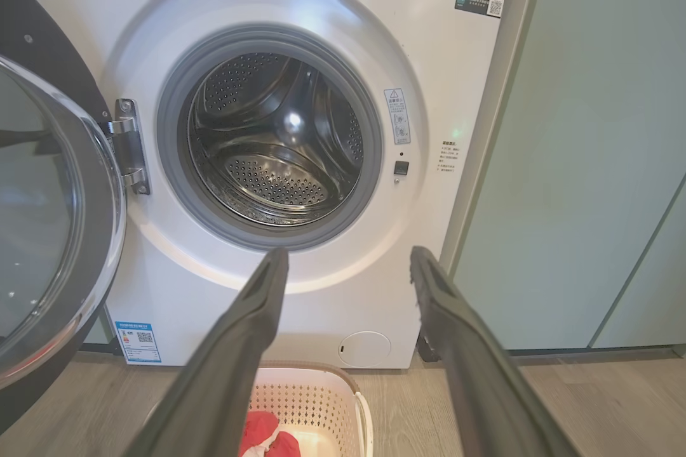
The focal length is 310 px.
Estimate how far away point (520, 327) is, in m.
0.684
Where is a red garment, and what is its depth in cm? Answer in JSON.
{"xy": [288, 442], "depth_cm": 51.8}
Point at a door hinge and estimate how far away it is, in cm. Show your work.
Pixel: (121, 129)
Opposite edges: (116, 100), (132, 189)
Apparent span = √((132 - 116)² + (189 - 100)²) = 90 px
Physical span ≈ 12.5 cm
Depth = focal length × physical span / apparent span = 310 × 12.5 / 90 = 43.1 cm
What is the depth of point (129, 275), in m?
0.531
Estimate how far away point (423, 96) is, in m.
0.440
